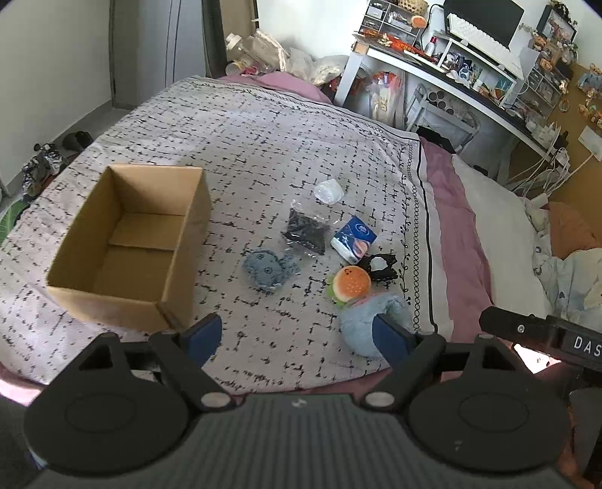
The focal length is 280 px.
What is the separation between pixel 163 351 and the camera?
0.079 metres

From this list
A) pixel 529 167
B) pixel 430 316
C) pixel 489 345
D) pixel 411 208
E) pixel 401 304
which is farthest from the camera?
pixel 529 167

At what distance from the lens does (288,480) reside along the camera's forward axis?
0.037m

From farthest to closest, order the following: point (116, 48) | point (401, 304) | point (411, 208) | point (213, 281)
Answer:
point (116, 48)
point (411, 208)
point (213, 281)
point (401, 304)

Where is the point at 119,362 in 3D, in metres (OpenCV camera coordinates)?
(-0.055, 0.034, 0.068)

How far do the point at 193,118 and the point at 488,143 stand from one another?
133.0 cm

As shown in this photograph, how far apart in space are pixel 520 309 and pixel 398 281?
13.75 inches

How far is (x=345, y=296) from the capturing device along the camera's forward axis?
1.146 feet

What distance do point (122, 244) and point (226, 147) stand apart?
0.295 m

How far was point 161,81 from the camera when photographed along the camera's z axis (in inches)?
48.29

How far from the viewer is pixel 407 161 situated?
0.669 meters

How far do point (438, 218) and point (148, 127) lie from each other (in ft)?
2.224

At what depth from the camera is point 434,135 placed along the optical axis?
1139 millimetres

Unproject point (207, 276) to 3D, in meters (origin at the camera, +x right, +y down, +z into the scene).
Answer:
(-0.119, 0.033, 0.352)

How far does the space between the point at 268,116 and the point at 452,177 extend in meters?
0.501

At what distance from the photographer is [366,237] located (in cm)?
42.6

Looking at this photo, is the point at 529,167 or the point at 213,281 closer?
the point at 213,281

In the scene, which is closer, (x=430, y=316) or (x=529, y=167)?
(x=430, y=316)

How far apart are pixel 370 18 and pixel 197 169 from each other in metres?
0.961

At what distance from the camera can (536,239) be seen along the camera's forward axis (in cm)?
65.1

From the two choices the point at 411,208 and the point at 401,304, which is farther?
the point at 411,208

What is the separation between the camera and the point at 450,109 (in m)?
0.950

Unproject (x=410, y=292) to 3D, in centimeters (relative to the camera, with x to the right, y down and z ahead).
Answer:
(17.7, 6.5, 41.5)
